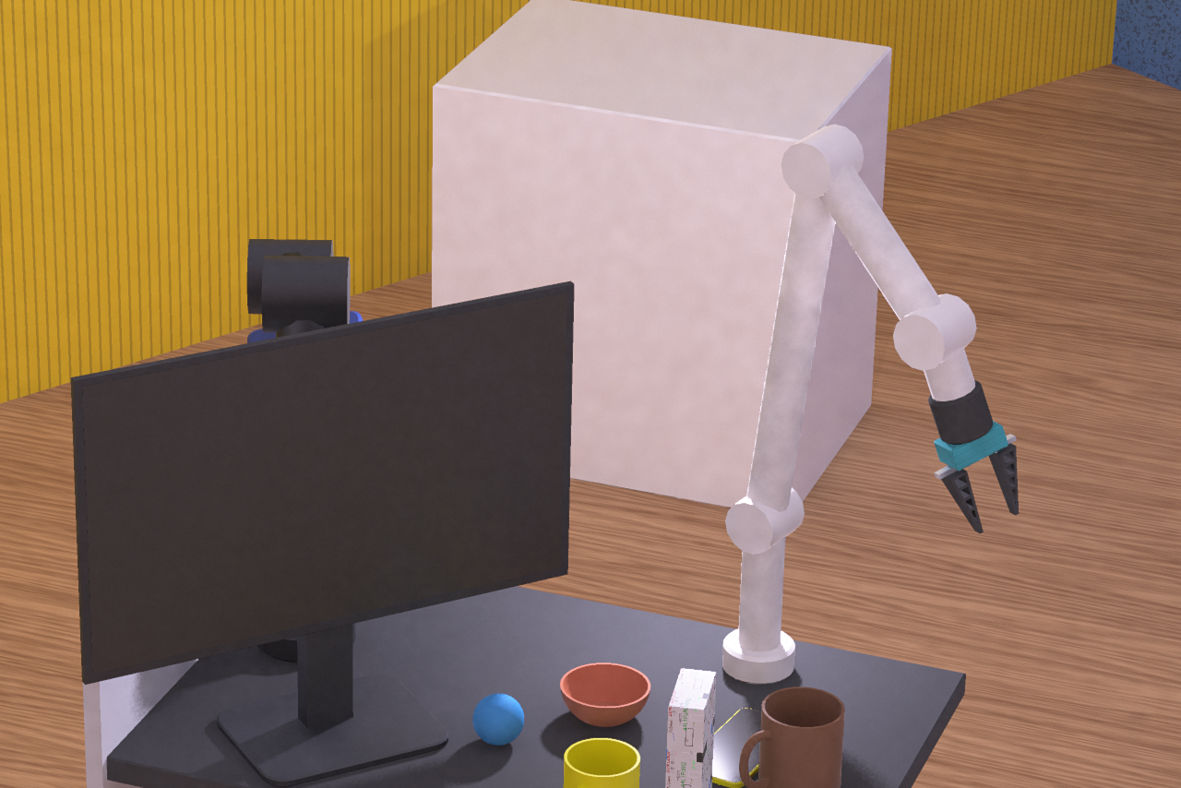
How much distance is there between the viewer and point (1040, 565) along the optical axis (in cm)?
641.1

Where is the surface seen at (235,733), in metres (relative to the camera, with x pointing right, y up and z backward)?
(-0.387, -0.370, -4.341)

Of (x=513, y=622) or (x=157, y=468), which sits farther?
(x=513, y=622)

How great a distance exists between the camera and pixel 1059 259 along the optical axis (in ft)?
24.703

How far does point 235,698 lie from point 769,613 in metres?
0.604

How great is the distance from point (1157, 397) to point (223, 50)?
5.718ft

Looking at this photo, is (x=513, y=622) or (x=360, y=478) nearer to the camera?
(x=360, y=478)

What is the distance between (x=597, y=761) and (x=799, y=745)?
0.214 meters

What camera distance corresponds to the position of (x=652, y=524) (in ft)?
21.355

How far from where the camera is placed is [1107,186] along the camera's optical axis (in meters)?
7.862

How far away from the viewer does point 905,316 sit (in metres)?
4.144

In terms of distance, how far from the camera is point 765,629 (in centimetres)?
446.8

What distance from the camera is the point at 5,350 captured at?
6832 mm

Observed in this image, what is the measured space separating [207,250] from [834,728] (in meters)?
3.049

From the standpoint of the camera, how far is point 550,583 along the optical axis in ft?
20.726

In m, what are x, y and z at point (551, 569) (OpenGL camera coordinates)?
(-0.043, -0.195, -4.414)

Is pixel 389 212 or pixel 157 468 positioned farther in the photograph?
pixel 389 212

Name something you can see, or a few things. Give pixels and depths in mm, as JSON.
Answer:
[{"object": "mug", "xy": [797, 741], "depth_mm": 4200}, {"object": "ball", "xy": [498, 719], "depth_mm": 4316}]
